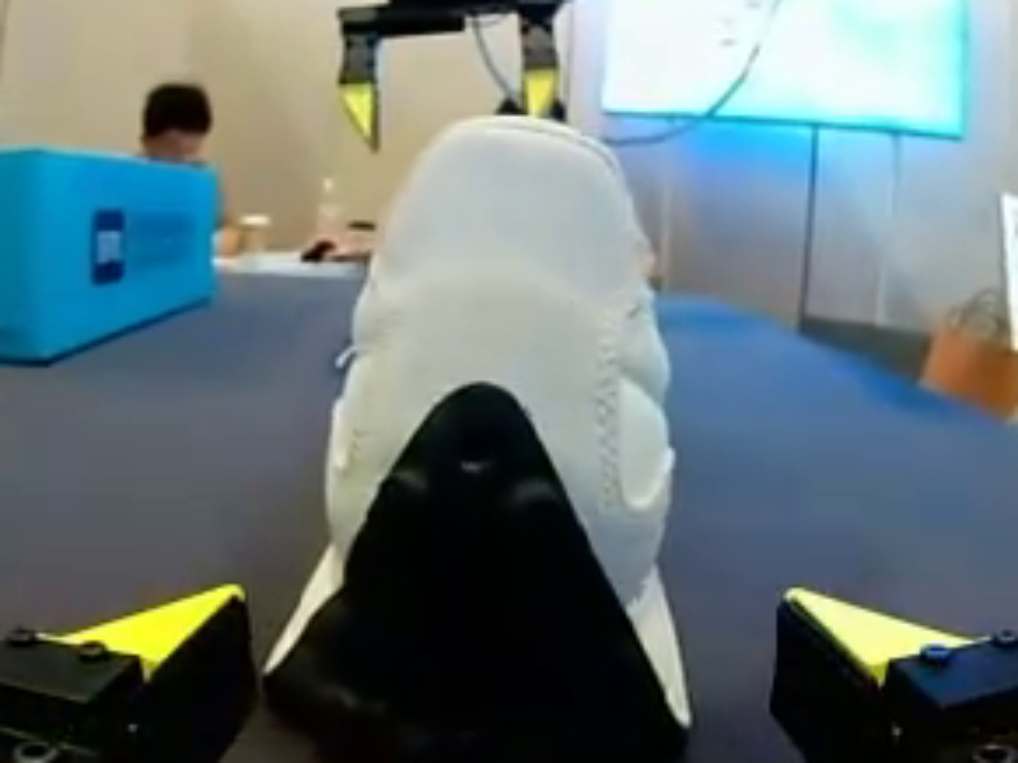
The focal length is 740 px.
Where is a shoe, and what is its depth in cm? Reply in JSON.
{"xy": [481, 645], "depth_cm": 12.3}
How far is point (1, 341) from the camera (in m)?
0.406
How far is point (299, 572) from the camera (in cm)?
20.7
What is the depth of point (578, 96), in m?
2.369
